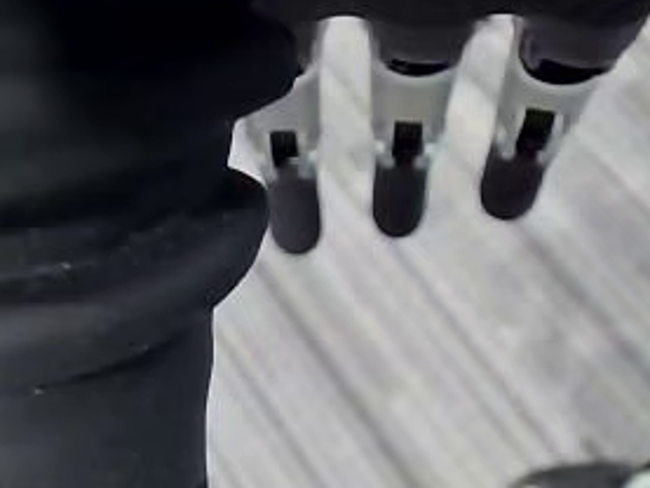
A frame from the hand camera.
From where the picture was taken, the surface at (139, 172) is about 5 cm away.
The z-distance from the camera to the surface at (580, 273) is 57 cm.
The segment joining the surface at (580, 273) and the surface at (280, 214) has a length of 48 cm.
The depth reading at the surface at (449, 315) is 60 cm.
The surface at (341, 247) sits 66 cm from the camera.
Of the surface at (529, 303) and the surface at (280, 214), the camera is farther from the surface at (529, 303).
